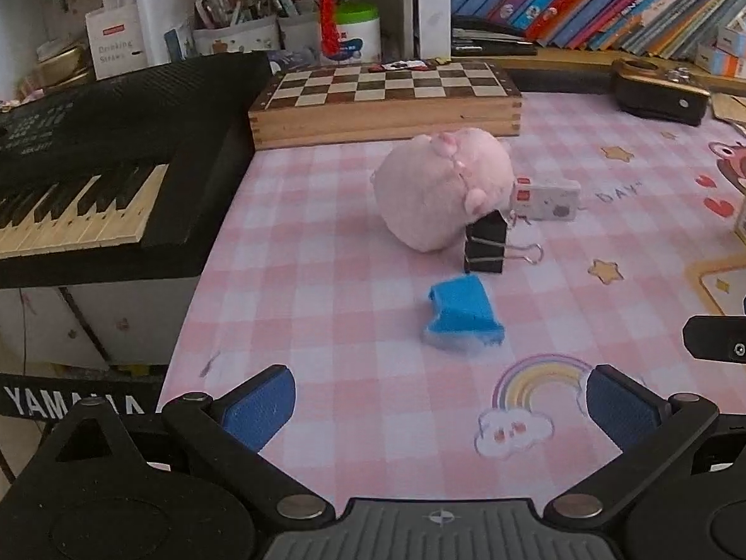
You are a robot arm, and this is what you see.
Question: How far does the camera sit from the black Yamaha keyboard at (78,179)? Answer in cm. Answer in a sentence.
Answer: Measured from the camera, the black Yamaha keyboard at (78,179) is 41.1 centimeters away.

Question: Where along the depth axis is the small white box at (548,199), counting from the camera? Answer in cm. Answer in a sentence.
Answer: In camera coordinates, the small white box at (548,199) has a depth of 36.5 centimeters.

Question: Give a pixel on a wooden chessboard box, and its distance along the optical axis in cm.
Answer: (387,103), 46.0 centimeters

